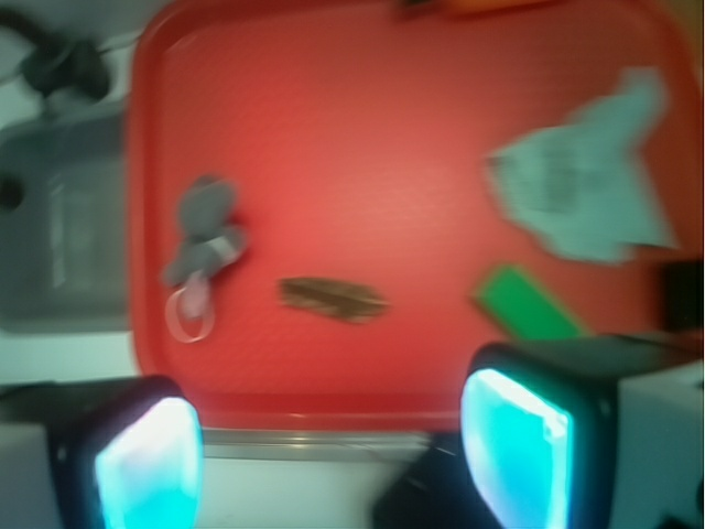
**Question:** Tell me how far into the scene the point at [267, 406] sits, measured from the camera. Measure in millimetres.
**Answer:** 234mm

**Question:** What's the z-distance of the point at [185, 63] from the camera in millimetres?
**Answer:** 259mm

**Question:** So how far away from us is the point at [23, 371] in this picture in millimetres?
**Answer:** 267mm

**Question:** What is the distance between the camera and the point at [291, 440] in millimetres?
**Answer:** 233mm

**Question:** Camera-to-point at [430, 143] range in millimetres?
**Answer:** 234mm

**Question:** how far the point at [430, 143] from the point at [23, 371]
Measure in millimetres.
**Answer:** 352mm

